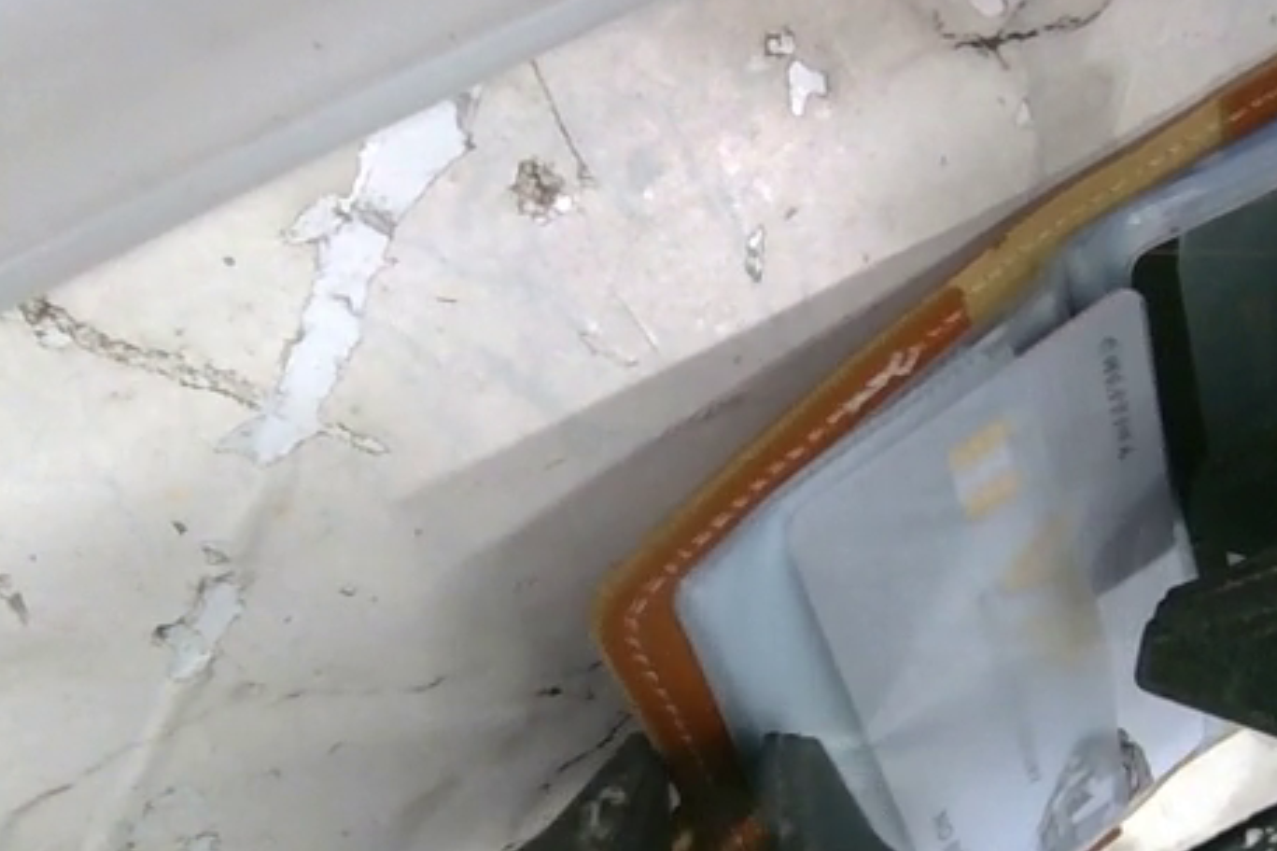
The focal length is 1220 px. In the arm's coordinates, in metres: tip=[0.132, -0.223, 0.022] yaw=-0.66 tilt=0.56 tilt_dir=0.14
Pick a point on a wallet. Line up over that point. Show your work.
Wallet: at (659, 648)
Spot straight below the gripper: (720, 756)
Offset right in the picture ≈ -0.007 m
Offset up in the picture ≈ 0.016 m
Picture right, in the arm's axes = (cos(yaw), sin(yaw)) = (cos(-0.66), sin(-0.66)) = (0.790, -0.613)
Picture up, in the arm's axes = (-sin(yaw), cos(yaw)) = (0.613, 0.790)
Move = offset right × picture right + offset up × picture up = -0.007 × (0.790, -0.613) + 0.016 × (0.613, 0.790) = (0.004, 0.017) m
Target = tip + move = (0.132, -0.223) + (0.004, 0.017) = (0.136, -0.206) m
Length of the move = √(0.004² + 0.017²) = 0.017 m
Lined up already (within 0.02 m)? 0.017 < 0.02, so yes
